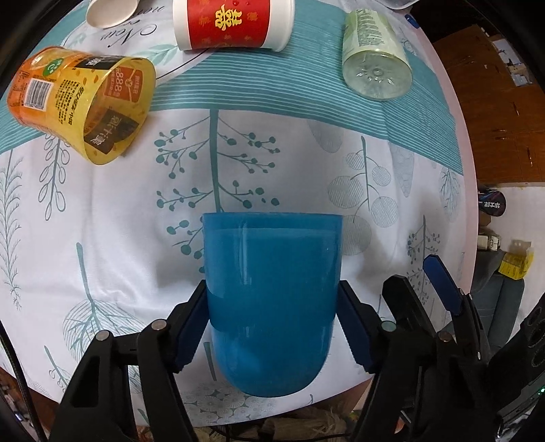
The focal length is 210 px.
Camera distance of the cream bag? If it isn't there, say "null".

null

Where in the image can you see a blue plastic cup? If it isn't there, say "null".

<273, 299>

